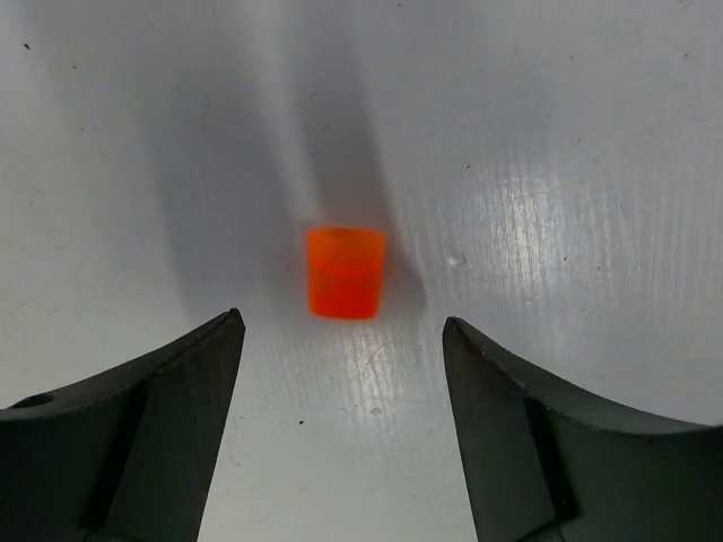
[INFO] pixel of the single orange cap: (346, 273)
